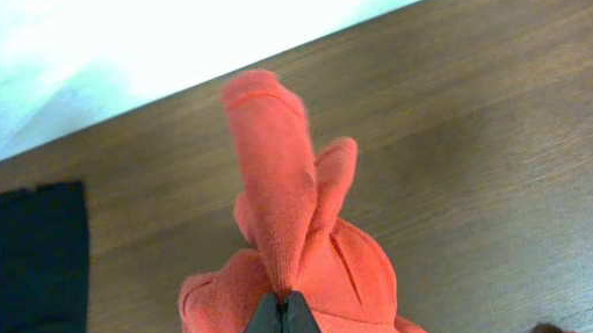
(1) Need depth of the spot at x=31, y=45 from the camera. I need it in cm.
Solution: The depth is 30 centimeters.
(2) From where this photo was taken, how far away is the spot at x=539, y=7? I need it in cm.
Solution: It's 44 centimeters away.
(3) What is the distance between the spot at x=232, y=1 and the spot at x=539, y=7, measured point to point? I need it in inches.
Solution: They're about 14 inches apart.
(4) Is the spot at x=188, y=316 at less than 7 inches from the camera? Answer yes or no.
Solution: yes
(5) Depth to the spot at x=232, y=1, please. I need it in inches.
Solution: The depth is 14 inches.
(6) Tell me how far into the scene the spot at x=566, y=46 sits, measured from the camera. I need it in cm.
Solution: Maybe 43 centimeters.
